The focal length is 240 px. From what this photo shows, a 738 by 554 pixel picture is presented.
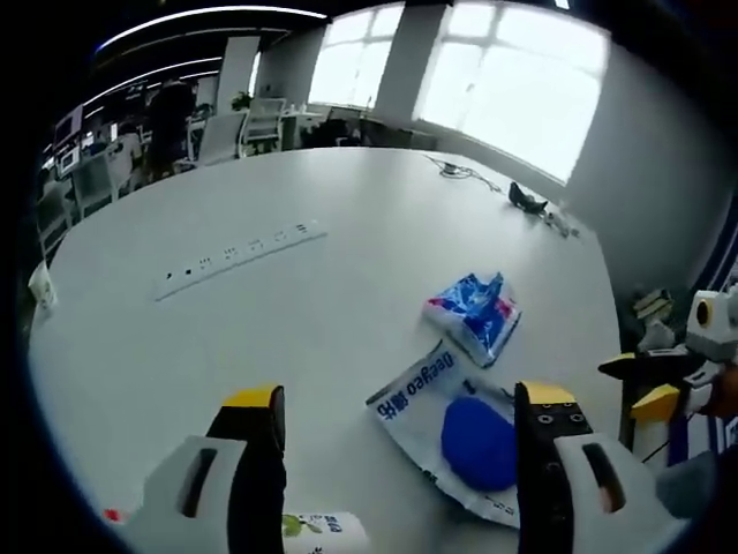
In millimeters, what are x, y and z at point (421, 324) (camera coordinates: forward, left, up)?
(286, -35, -48)

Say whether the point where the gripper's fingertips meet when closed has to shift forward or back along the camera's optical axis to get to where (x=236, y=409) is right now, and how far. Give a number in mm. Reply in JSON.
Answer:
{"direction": "back", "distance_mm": 50}

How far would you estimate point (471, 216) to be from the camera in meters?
0.605

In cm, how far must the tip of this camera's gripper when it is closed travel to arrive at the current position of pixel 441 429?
10.6

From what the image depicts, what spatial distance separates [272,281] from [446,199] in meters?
0.551

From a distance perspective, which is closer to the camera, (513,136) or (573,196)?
(573,196)

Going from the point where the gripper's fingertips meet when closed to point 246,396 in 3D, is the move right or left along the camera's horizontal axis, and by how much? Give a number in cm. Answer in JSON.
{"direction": "left", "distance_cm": 6.1}

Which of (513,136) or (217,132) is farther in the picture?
(513,136)

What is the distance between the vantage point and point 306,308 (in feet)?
0.865

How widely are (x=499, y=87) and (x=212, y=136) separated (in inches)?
95.89

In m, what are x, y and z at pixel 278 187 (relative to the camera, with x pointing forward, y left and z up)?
(0.496, 0.265, 0.227)

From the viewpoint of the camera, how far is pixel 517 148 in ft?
5.712

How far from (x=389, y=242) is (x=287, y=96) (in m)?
5.047

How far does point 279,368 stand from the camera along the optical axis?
202mm

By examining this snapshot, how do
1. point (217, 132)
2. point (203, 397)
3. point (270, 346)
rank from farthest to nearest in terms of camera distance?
point (217, 132) > point (270, 346) > point (203, 397)

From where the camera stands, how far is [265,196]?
45.1 cm

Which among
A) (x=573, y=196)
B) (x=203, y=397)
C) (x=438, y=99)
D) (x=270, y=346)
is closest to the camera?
(x=203, y=397)

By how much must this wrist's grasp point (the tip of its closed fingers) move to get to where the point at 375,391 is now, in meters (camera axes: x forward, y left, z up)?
(0.085, 0.013, -0.048)

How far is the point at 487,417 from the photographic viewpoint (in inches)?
7.63

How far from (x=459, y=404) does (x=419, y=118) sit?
2800mm

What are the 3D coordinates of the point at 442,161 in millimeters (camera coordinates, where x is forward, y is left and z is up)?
(1178, -272, 665)

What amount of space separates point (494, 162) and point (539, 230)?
5.211 feet

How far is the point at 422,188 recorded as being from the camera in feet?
2.241

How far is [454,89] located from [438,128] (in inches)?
19.24

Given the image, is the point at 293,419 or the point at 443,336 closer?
the point at 293,419

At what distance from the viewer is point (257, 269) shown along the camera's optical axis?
11.43 inches

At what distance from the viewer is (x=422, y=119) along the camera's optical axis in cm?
219.0
